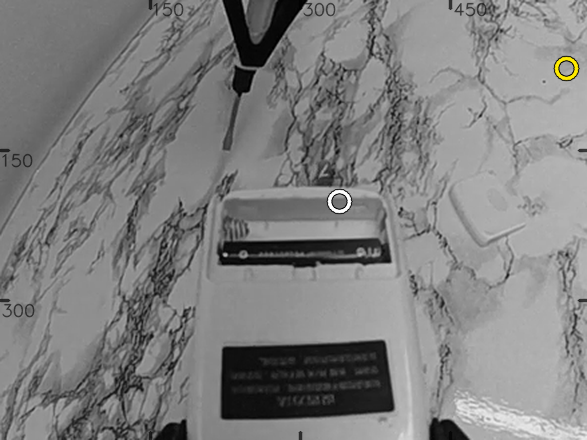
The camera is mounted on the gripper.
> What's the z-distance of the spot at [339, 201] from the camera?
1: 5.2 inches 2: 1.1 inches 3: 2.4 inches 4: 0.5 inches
1: 5.2 inches
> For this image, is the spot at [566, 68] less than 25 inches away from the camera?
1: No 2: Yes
2: Yes
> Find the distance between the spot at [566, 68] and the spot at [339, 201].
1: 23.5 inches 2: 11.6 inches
2: 11.6 inches
